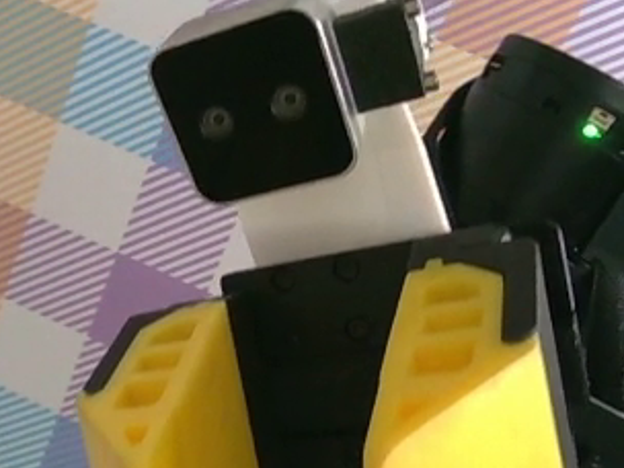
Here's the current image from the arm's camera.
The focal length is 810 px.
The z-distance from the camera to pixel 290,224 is 207 millimeters.
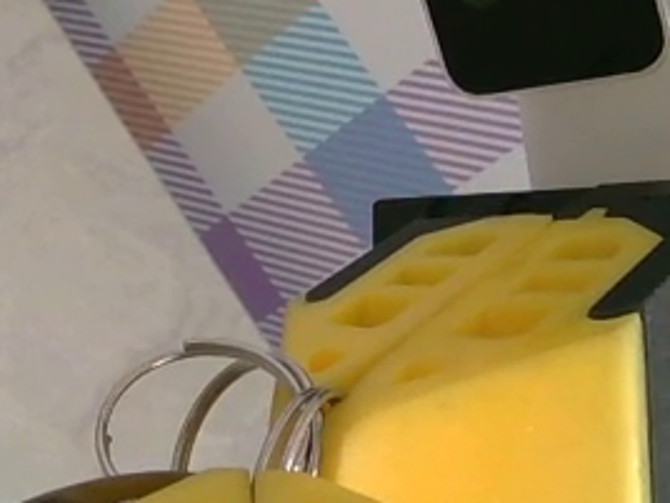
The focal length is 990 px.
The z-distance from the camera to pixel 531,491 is 107 millimeters.
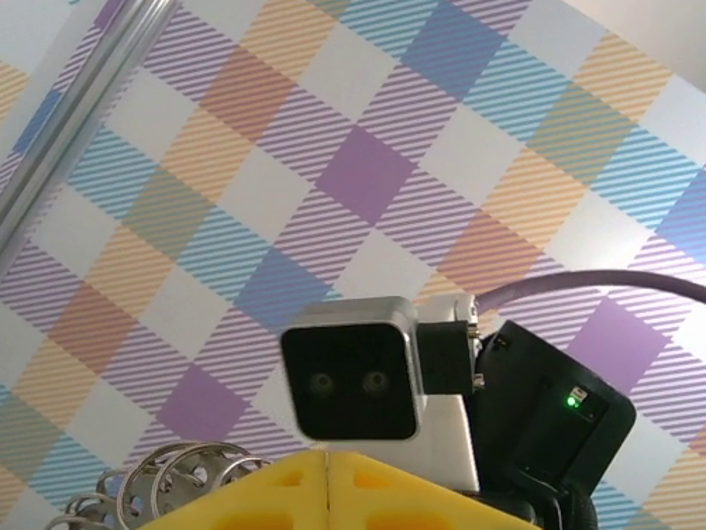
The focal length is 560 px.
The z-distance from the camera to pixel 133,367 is 679 millimeters.
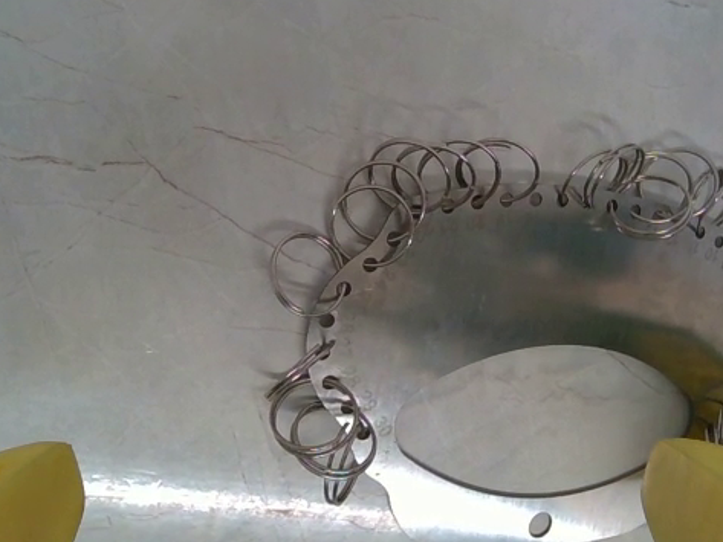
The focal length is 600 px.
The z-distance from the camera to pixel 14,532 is 79 millimeters.
